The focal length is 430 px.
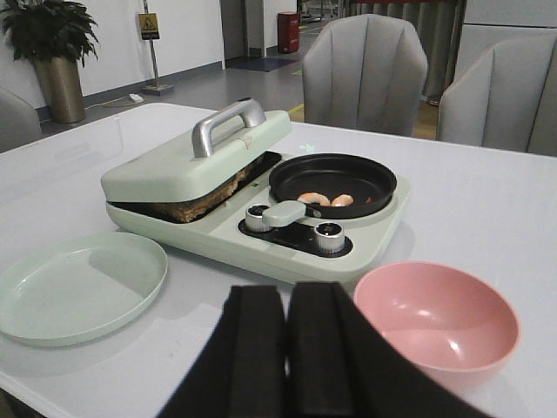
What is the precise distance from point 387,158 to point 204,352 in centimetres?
77.0

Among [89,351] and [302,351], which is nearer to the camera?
[302,351]

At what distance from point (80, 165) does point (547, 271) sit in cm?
76.8

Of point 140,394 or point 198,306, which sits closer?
point 140,394

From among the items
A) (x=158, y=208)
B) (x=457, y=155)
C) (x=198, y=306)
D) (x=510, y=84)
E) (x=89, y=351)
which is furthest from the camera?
(x=510, y=84)

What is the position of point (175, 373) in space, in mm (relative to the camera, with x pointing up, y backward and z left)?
(-155, -383, 90)

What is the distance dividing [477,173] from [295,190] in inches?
14.50

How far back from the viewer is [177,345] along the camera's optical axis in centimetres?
41.1

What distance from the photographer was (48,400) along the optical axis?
14.15 inches

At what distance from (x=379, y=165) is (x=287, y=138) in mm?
367

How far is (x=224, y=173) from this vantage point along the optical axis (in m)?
0.497

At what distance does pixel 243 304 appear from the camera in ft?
0.325

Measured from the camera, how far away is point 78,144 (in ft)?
2.994

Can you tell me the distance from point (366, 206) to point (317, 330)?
41.0 cm

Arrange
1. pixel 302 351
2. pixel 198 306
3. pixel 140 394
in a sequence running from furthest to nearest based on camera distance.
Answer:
pixel 198 306 > pixel 140 394 > pixel 302 351

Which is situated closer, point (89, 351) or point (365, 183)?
point (89, 351)

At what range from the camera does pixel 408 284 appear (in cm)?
41.6

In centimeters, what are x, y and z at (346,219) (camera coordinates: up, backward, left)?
(-2.3, -49.4, -8.2)

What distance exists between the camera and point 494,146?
1233mm

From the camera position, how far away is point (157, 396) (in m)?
0.362

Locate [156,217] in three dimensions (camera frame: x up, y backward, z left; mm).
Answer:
(-22, -517, 145)

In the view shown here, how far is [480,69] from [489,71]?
0.085 feet

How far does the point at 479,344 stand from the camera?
0.382 meters
